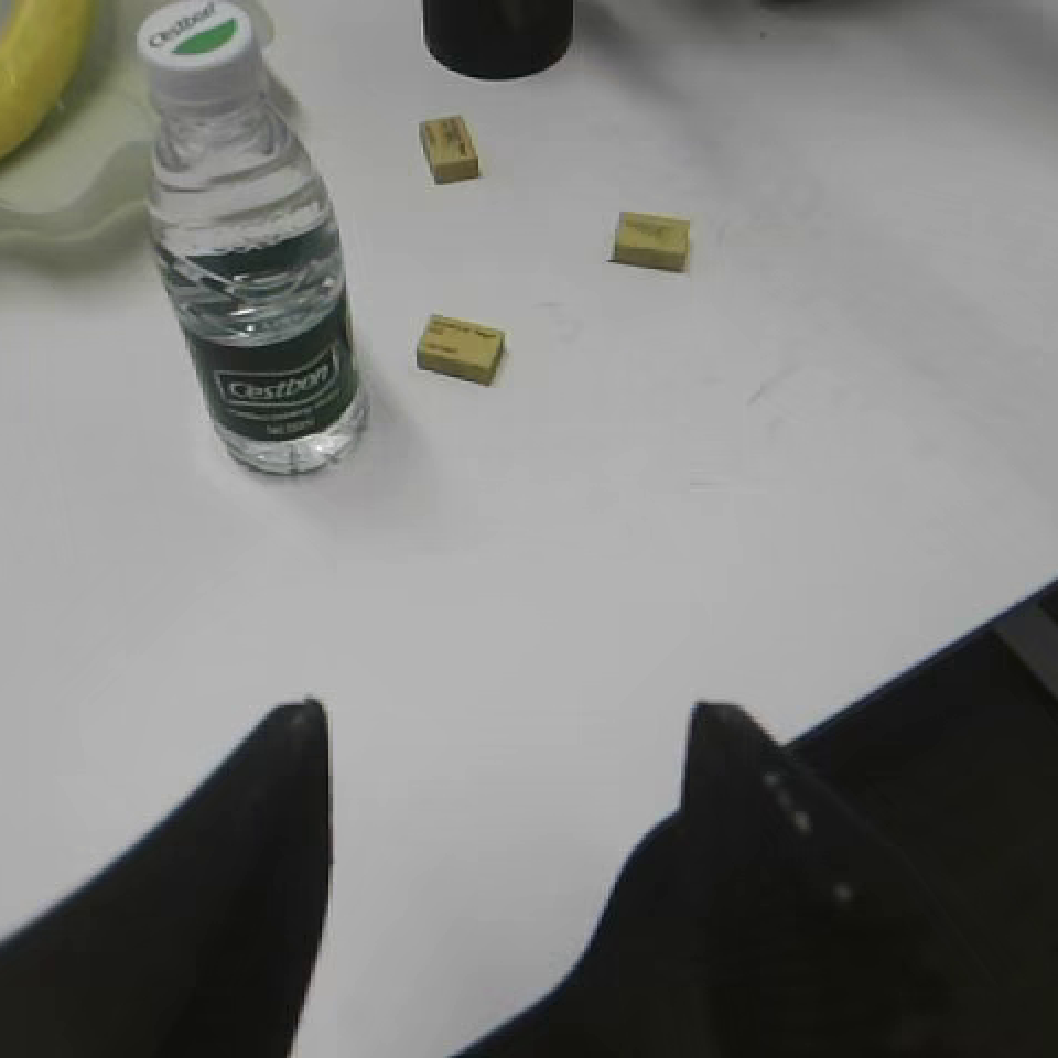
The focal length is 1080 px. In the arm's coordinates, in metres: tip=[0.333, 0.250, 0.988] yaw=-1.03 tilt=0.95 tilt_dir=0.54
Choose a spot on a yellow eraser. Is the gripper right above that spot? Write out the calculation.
Yellow eraser: at (466, 351)
Where the gripper would land: (481, 1049)
Gap right in the picture ≈ -0.010 m
Gap up in the picture ≈ 0.248 m
Picture right, in the arm's axes = (cos(yaw), sin(yaw)) = (cos(-1.03), sin(-1.03)) = (0.515, -0.857)
Picture up, in the arm's axes = (-sin(yaw), cos(yaw)) = (0.857, 0.515)
Move = gap right × picture right + gap up × picture up = -0.010 × (0.515, -0.857) + 0.248 × (0.857, 0.515) = (0.207, 0.136) m
Target = tip + move = (0.333, 0.250) + (0.207, 0.136) = (0.540, 0.386) m
Distance to move = √(0.207² + 0.136²) = 0.248 m
Lined up (within 0.02 m)? 0.248 ≥ 0.02, so no
